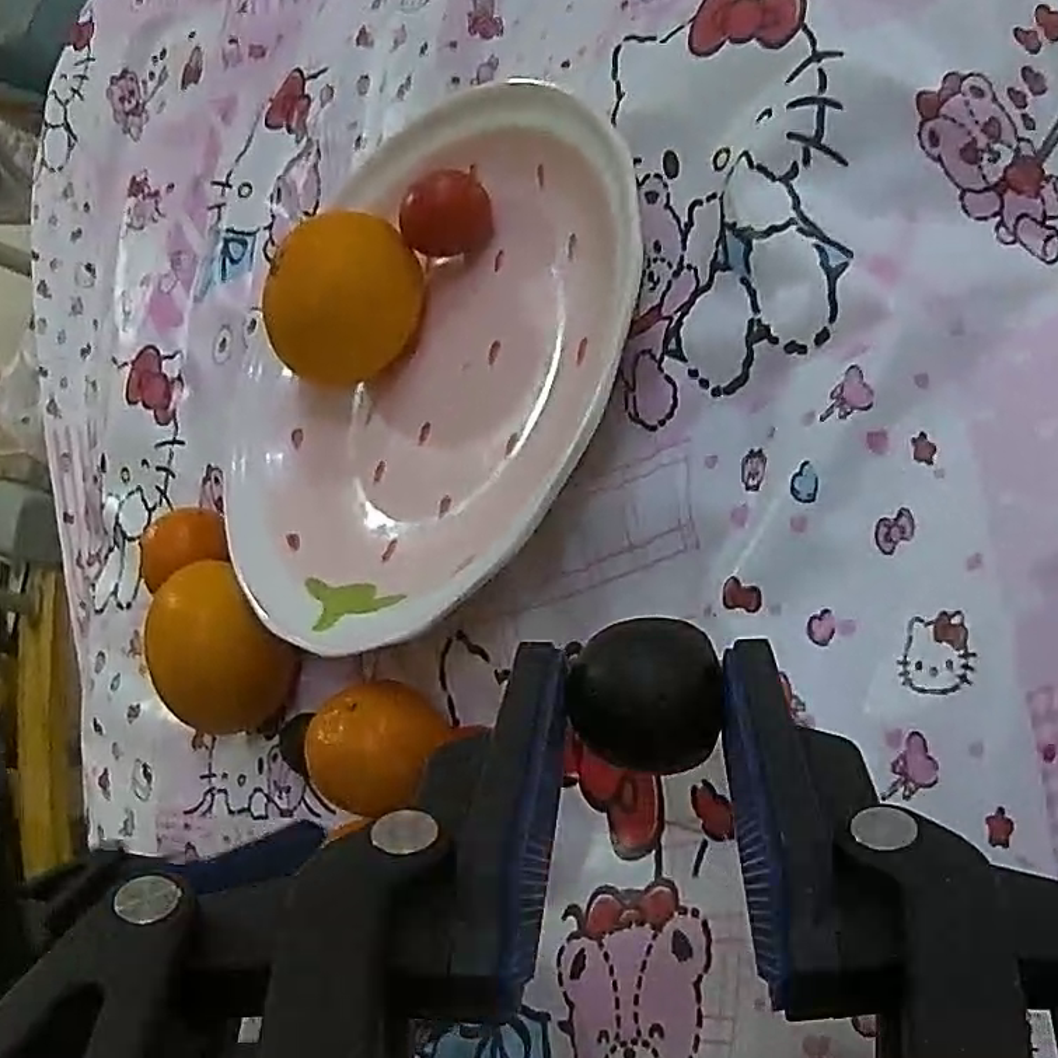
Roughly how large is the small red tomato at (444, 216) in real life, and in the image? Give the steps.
True size ≈ 3.1 cm
Edges: (444, 168), (444, 257)
Size in pixels = 257 - 168 = 89 px
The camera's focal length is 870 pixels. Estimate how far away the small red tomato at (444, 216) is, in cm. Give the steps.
Distance = focal length × true size / size in pixels = 870 × 3.1 / 89 = 30.3 cm
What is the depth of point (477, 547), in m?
0.243
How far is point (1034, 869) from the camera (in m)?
0.135
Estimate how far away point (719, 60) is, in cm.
23.8
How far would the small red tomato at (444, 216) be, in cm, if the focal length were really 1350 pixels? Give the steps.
Distance = focal length × true size / size in pixels = 1350 × 3.1 / 89 = 47.0 cm
